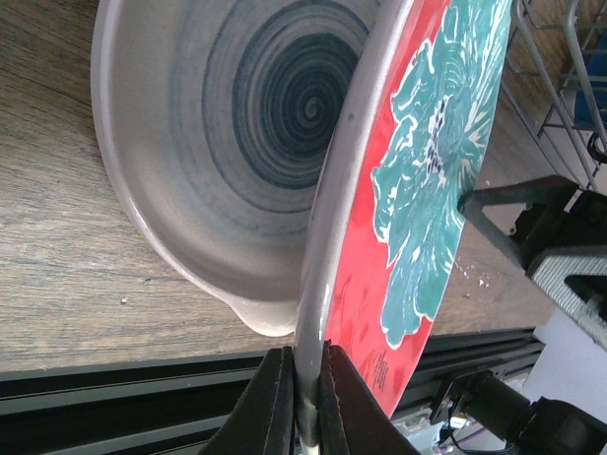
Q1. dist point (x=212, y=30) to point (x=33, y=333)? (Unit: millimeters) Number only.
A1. 134

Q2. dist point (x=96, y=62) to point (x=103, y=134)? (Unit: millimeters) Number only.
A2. 23

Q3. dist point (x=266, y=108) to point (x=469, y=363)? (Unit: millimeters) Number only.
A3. 457

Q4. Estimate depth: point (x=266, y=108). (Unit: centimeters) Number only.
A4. 16.3

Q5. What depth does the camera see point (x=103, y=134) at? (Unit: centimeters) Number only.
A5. 13.3

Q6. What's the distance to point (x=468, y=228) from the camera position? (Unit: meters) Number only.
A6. 0.345

